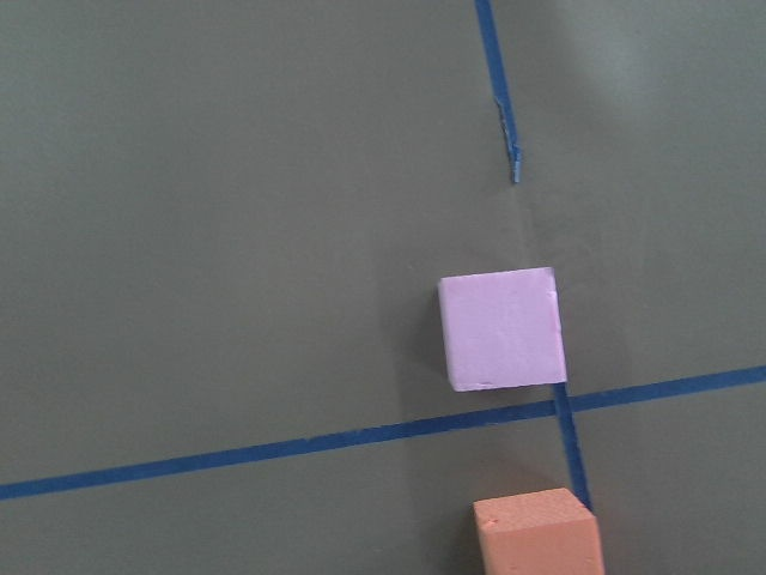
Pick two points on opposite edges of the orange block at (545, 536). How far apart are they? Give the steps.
Real size ≈ 6.2 cm
Edges: (481, 545), (598, 529)
Size in the image = √((598 - 481)² + (545 - 529)²) = 118 px
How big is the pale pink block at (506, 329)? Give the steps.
Real size ≈ 6.2 cm
Edges: (444, 336), (559, 324)
Size in the image = √((559 - 444)² + (336 - 324)²) = 116 px
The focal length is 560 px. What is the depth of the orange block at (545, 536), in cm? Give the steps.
Depth = focal length × real size / size in the image = 560 × 6.2 / 118 = 29.4 cm
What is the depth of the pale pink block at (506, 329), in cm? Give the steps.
Depth = focal length × real size / size in the image = 560 × 6.2 / 116 = 29.9 cm
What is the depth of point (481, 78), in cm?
37.1
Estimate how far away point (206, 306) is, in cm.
37.0
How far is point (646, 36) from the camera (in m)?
0.367
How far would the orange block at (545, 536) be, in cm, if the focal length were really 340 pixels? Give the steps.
Depth = focal length × real size / size in the image = 340 × 6.2 / 118 = 17.9 cm
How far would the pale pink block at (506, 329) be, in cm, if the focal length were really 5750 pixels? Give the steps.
Depth = focal length × real size / size in the image = 5750 × 6.2 / 116 = 307.3 cm
